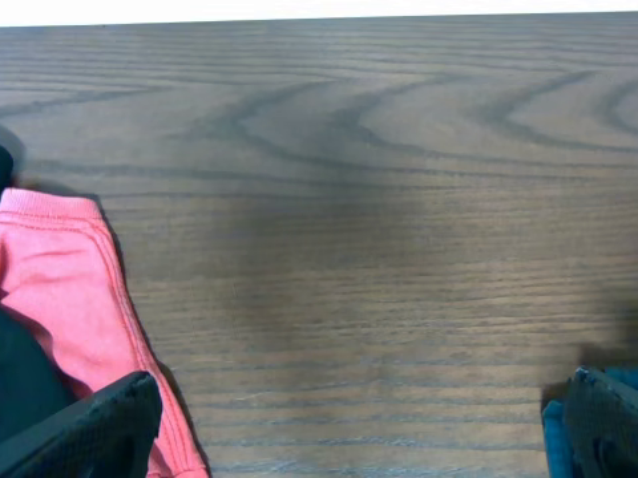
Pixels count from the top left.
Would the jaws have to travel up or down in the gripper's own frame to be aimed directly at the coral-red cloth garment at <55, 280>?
down
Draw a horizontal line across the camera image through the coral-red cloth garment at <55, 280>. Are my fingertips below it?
yes
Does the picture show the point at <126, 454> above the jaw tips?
no
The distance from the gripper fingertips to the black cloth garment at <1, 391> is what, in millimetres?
226 mm
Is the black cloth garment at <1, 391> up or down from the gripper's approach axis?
down
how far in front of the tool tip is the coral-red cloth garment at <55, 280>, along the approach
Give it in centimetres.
14.1 cm
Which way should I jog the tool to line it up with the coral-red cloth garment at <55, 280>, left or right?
left
